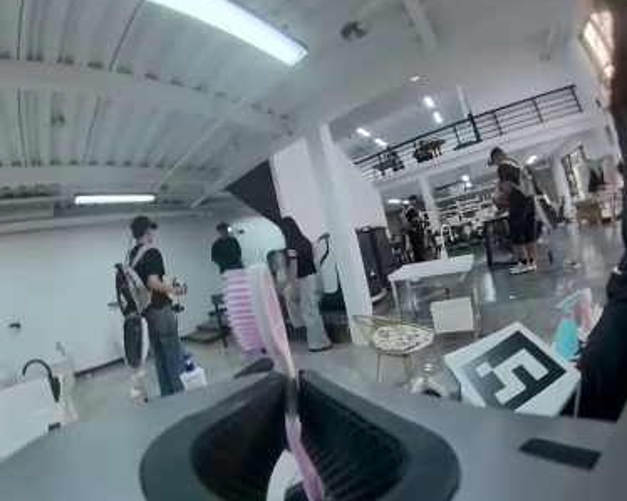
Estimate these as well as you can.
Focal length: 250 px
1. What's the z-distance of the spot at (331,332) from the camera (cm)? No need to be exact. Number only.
309
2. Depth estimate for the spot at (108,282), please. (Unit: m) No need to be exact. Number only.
3.38
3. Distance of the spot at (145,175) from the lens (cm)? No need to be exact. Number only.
304
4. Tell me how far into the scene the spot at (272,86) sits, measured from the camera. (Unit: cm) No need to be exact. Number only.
226
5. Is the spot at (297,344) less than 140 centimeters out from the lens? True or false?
false
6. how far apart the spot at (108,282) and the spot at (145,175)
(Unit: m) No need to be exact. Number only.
1.93
